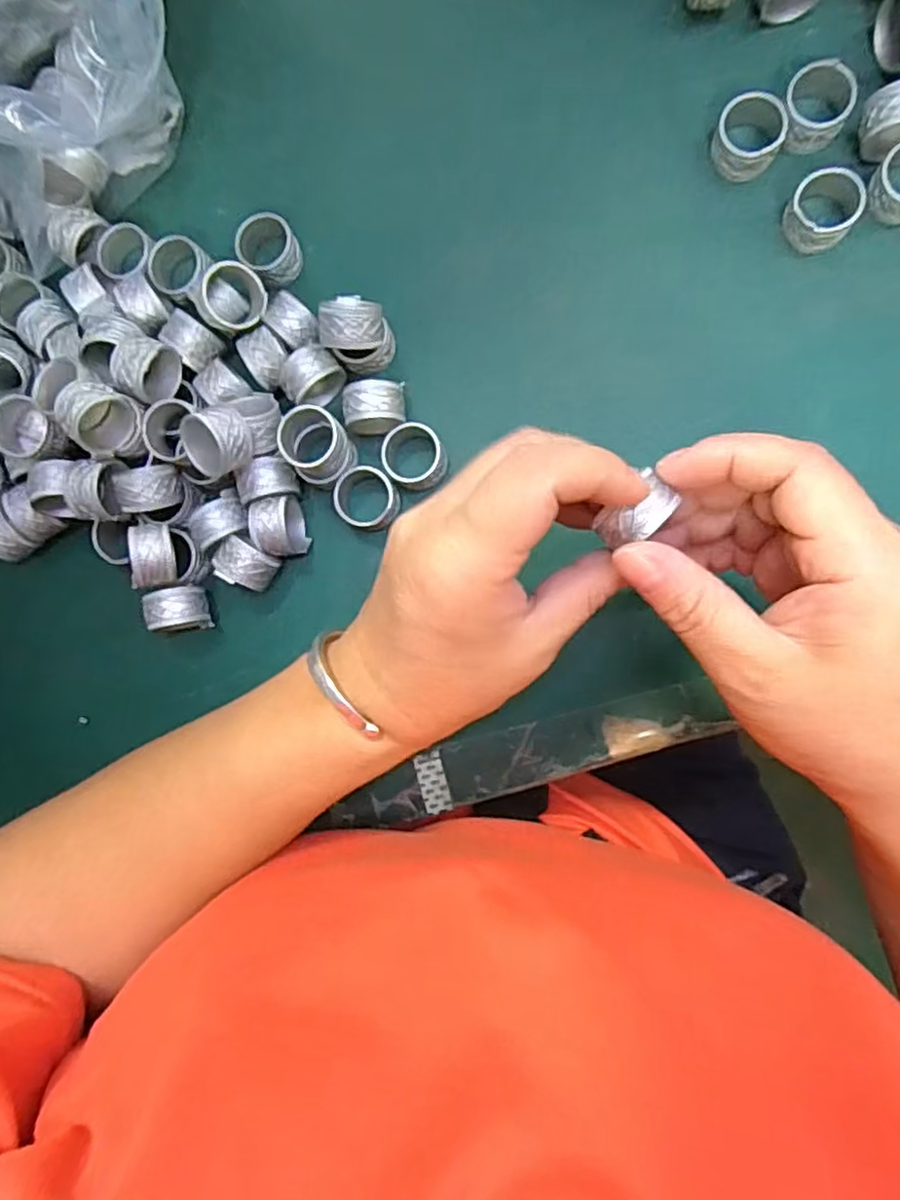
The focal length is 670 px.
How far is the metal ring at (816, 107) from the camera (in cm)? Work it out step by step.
Edges: (819, 60), (819, 151)
Real span ≈ 3.9 cm
Apparent span = 151 − 60 = 91 px
Distance from the camera = focal length × real span / apparent span = 670 × 3.9 / 91 = 28.7 cm
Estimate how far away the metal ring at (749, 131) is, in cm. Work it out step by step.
Edges: (748, 91), (748, 182)
Real span ≈ 3.9 cm
Apparent span = 182 − 91 = 91 px
Distance from the camera = focal length × real span / apparent span = 670 × 3.9 / 91 = 28.7 cm
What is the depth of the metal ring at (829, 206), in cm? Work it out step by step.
Edges: (823, 168), (822, 253)
Real span ≈ 3.6 cm
Apparent span = √((823 − 822)² + (253 − 168)²) = 85 px
Distance from the camera = focal length × real span / apparent span = 670 × 3.6 / 85 = 28.4 cm
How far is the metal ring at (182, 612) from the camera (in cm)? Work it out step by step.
Edges: (142, 612), (210, 606)
Real span ≈ 3.2 cm
Apparent span = √((210 − 142)² + (612 − 606)²) = 68 px
Distance from the camera = focal length × real span / apparent span = 670 × 3.2 / 68 = 31.5 cm
